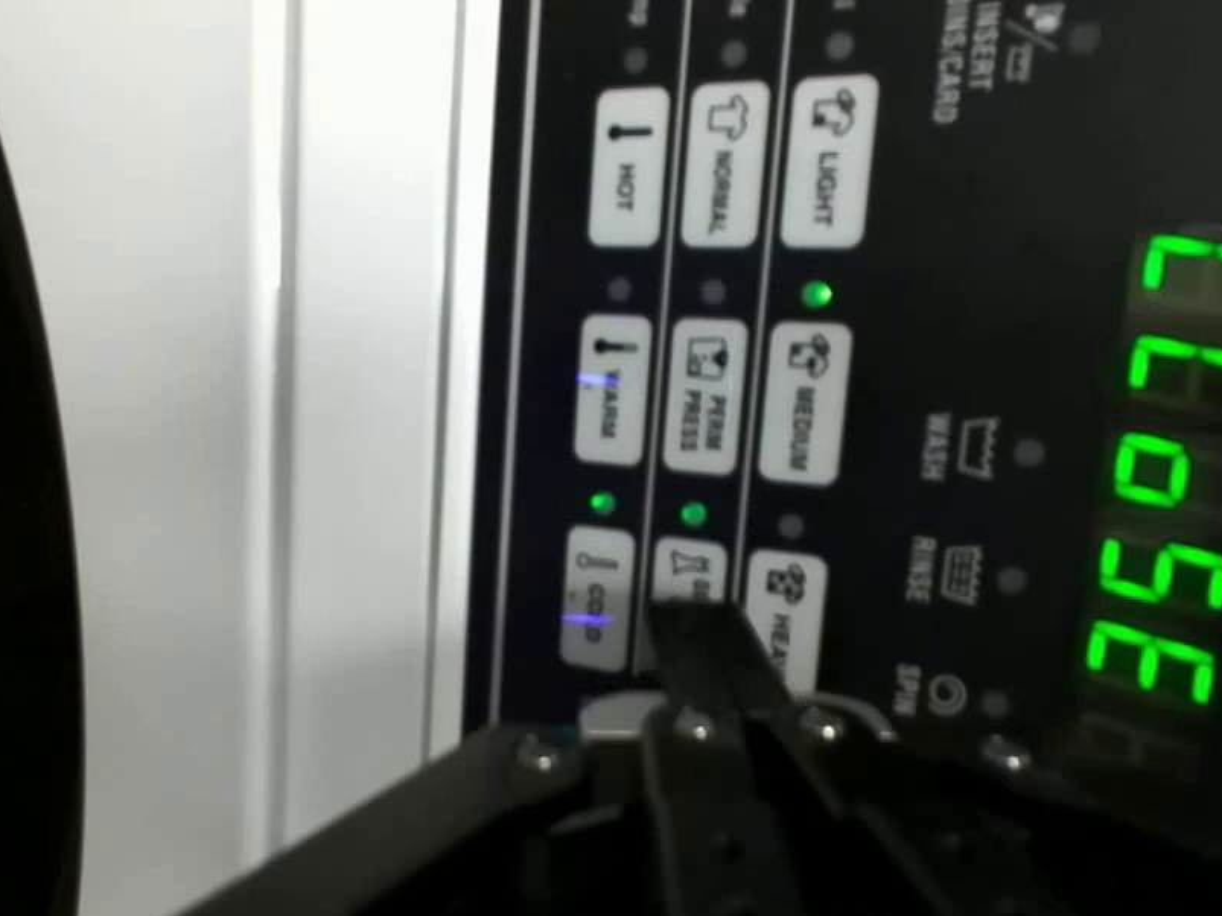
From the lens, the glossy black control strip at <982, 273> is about 163 millimeters away.
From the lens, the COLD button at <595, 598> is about 200 millimeters away.
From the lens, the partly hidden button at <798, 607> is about 181 millimeters away.
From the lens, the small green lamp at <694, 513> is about 189 millimeters away.
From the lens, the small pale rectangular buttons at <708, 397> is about 186 millimeters away.
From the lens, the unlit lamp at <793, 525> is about 180 millimeters away.
